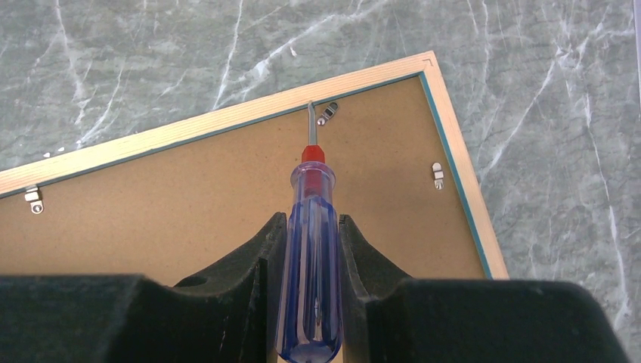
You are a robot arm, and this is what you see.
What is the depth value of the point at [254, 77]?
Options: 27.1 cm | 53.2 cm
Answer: 27.1 cm
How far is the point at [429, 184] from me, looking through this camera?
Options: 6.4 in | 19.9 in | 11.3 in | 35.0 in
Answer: 11.3 in
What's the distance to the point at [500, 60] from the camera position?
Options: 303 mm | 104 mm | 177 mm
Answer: 303 mm
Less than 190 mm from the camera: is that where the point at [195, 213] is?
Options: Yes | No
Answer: No
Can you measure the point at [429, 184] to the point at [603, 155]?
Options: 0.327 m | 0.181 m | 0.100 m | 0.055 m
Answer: 0.181 m
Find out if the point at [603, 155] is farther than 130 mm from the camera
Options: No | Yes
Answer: Yes
